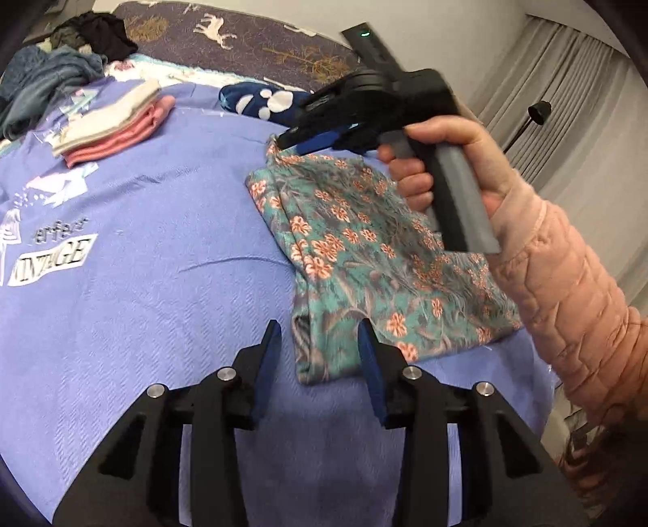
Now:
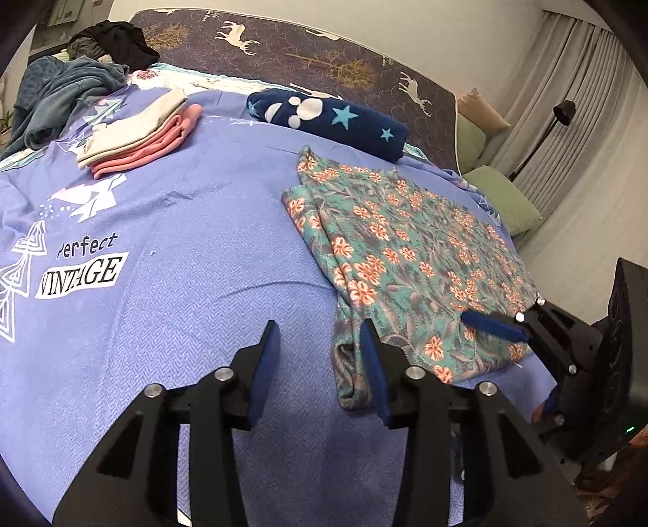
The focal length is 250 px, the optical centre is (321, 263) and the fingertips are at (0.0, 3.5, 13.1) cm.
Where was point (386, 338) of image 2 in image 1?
[344, 312]
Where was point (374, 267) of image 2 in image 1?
[332, 245]
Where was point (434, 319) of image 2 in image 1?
[394, 295]
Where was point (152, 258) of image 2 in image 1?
[119, 237]
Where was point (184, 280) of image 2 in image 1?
[148, 257]
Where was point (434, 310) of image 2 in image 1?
[395, 287]
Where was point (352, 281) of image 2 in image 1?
[308, 256]
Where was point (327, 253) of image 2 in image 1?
[285, 230]
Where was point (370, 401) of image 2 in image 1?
[328, 375]
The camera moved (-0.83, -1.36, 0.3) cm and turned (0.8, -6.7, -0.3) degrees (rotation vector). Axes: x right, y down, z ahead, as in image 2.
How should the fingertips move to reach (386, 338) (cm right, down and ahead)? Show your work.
Match in image 1: (344, 312)
Lens distortion: too large to triangulate
Estimated depth ~ 13.3 cm
Right of the camera ~ 3.7 cm
Down from the camera ~ 4.3 cm
Offset = (right, down, depth) - fingertips = (3.7, 4.3, 13.3) - (0.0, 3.5, 13.1) = (3.7, 0.8, 0.2) cm
Would the fingertips close on that exact spot? maybe
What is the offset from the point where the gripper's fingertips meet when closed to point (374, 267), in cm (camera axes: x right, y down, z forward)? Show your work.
Match in image 1: (332, 245)
Lens distortion: small
Corrected for the turn = (332, 245) rotated by (-0.8, 6.7, 0.3) degrees = (362, 248)
Parallax in y = 248 - 267 = -19 px
Pixels from centre = 248 - 263 = -15 px
Depth = (focal length * move down - pixels from centre * move ahead) / parallax = (250 * (-1.36) - (-15) * 0.3) / (-19) = (-340 - (-4.5)) / (-19) = -335.5 / (-19) = 17.7 cm
Right of the camera = (x - centre x) * depth / focal length = (374 - 321) * 17.7 / 250 = 3.8 cm
Down from the camera = (y - centre y) * depth / focal length = (267 - 263) * 17.7 / 250 = 0.3 cm
Offset = (right, down, depth) - fingertips = (3.8, 0.3, 17.7) - (0.0, 3.5, 13.1) = (3.8, -3.2, 4.6) cm
Would the fingertips close on that exact spot? no
